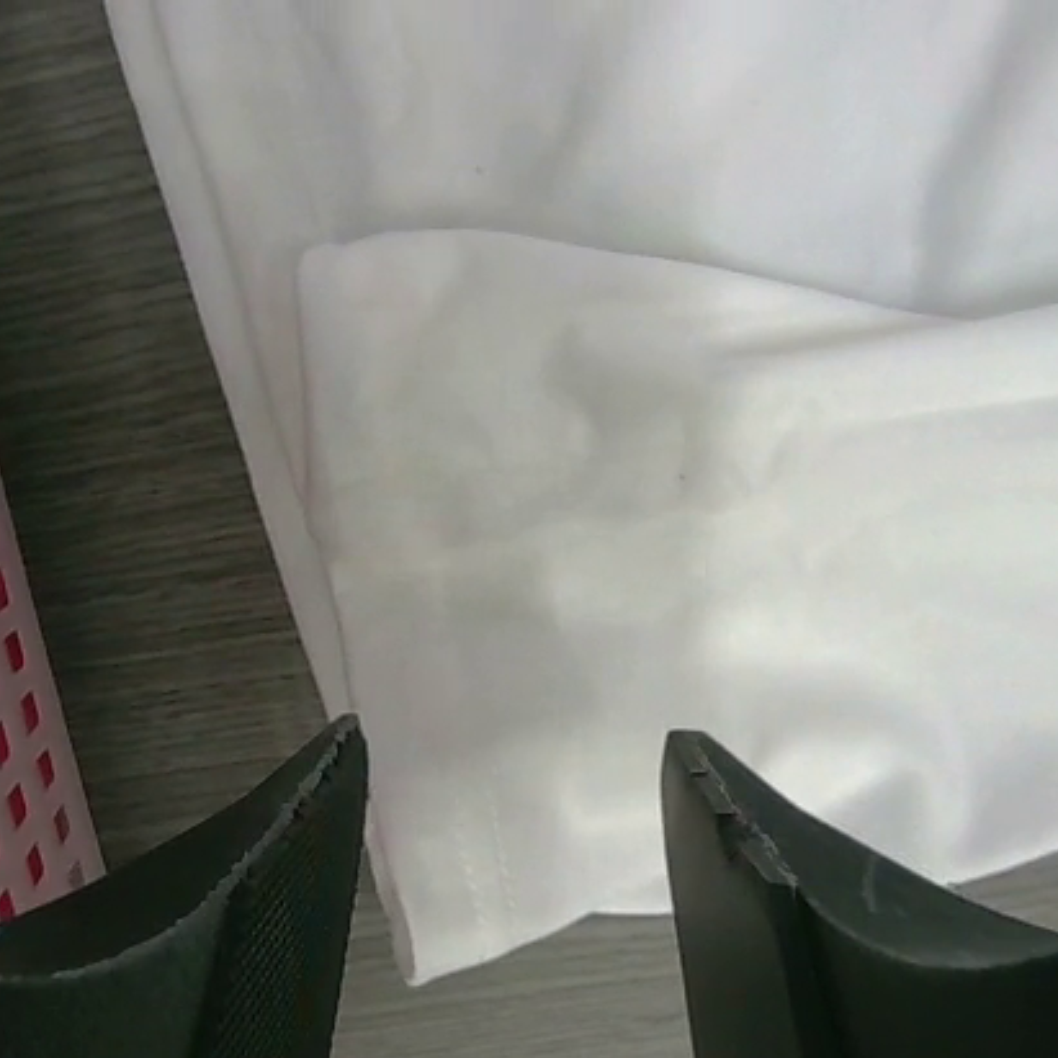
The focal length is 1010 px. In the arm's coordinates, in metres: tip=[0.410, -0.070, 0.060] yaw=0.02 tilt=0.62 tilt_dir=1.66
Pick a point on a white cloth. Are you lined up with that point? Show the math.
White cloth: at (971, 155)
Going straight down, the gripper lands at: (533, 662)
Offset right in the image ≈ 0.073 m
Offset up in the image ≈ 0.089 m
Image right, in the arm's axes = (cos(yaw), sin(yaw)) = (cos(0.02), sin(0.02)) = (1.000, 0.020)
Image up, in the arm's axes = (-sin(yaw), cos(yaw)) = (-0.020, 1.000)
Move = offset right * image right + offset up * image up = 0.073 * (1.000, 0.020) + 0.089 * (-0.020, 1.000) = (0.071, 0.090) m
Goal = tip + move = (0.410, -0.070) + (0.071, 0.090) = (0.481, 0.020) m
Distance to move = sqrt(0.071^2 + 0.090^2) = 0.115 m
Lined up (within 0.02 m)? 0.115 >= 0.02, so no
